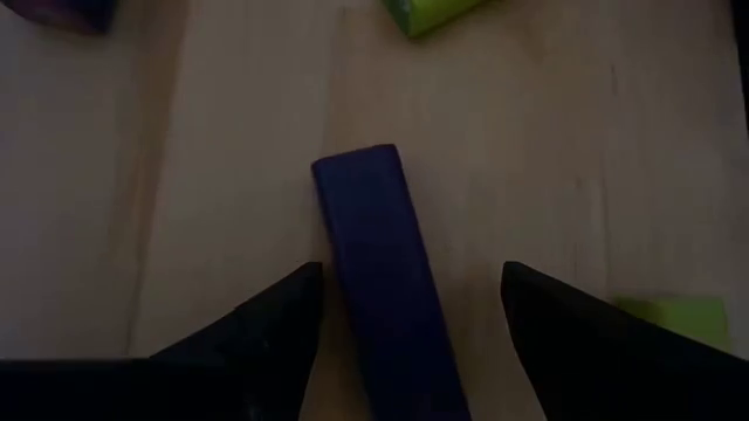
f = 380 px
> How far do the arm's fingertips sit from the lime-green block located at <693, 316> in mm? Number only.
78
